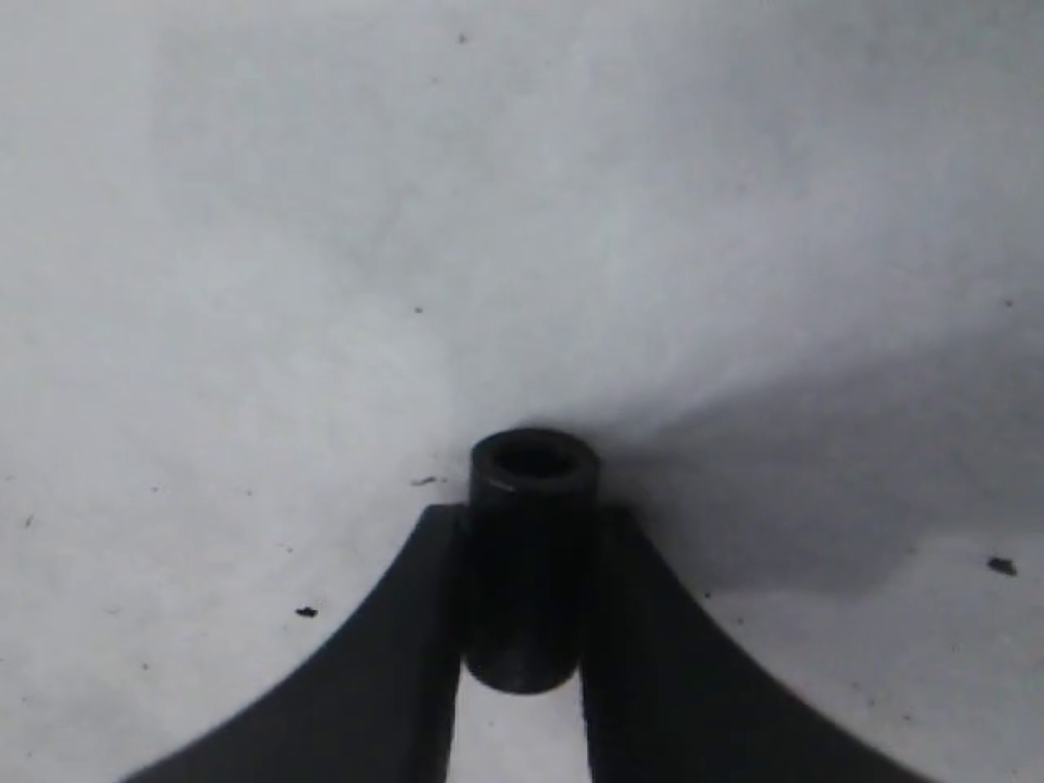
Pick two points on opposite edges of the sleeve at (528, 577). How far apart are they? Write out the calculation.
Physical size ≈ 3.6 cm
Edges: (523, 694), (536, 428)
Apparent size = √((536 − 523)² + (694 − 428)²) = 266 px
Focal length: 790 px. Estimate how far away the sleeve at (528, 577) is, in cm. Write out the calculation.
Depth = focal length × physical size ÷ apparent size = 790 × 3.6 ÷ 266 = 10.7 cm
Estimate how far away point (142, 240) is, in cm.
12.3
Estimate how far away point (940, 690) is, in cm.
10.8
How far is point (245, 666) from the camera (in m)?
0.146
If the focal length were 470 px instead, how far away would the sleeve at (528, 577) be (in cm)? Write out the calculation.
Depth = focal length × physical size ÷ apparent size = 470 × 3.6 ÷ 266 = 6.4 cm
